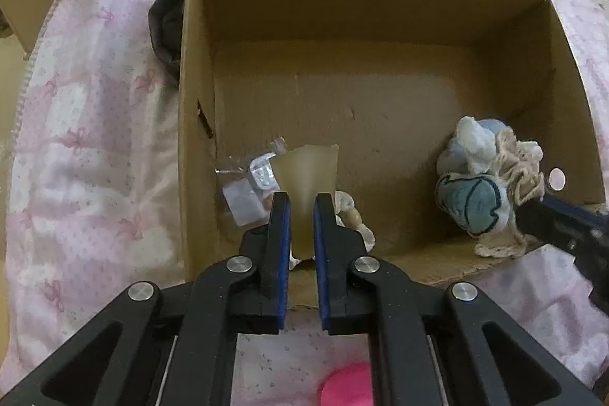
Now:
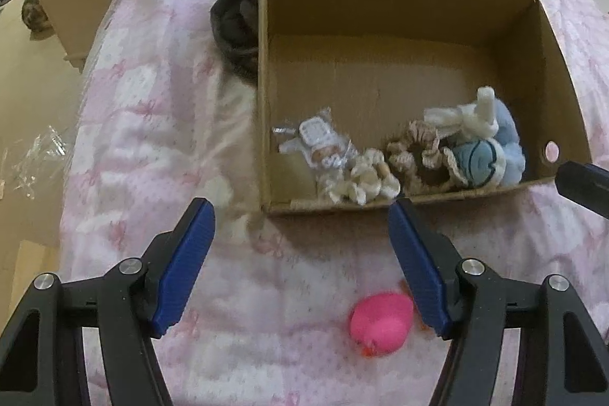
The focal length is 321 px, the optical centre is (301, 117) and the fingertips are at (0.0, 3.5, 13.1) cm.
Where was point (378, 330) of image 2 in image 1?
out of view
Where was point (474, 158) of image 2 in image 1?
[472, 199]
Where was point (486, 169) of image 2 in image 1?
[487, 216]
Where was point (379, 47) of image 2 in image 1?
[352, 54]
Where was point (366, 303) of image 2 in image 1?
[337, 376]
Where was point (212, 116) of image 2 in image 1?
[149, 147]
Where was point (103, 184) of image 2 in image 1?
[36, 231]
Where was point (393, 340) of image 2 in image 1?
out of view
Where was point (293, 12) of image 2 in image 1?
[243, 13]
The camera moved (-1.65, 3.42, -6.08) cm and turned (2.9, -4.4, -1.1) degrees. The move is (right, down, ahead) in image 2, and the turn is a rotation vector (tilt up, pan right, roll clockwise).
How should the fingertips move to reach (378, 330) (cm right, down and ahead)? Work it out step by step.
In image 1: out of view, so can't triangulate
Depth by eye: about 16.8 cm
Right of the camera: about 4.9 cm
Down from the camera: about 13.6 cm
From the fingertips = (right, down, depth) - fingertips = (4.9, 13.6, 16.8) - (0.0, 3.5, 13.1) = (4.9, 10.1, 3.7) cm
Between the fingers? no
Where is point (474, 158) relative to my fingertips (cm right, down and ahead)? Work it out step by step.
In image 1: (472, 199)
Lens distortion: too large to triangulate
Depth by eye: about 23.8 cm
Right of the camera: about 14.4 cm
Down from the camera: about 3.4 cm
From the fingertips = (right, down, depth) - fingertips = (14.4, 3.4, 23.8) - (0.0, 3.5, 13.1) = (14.4, -0.1, 10.7) cm
Between the fingers? no
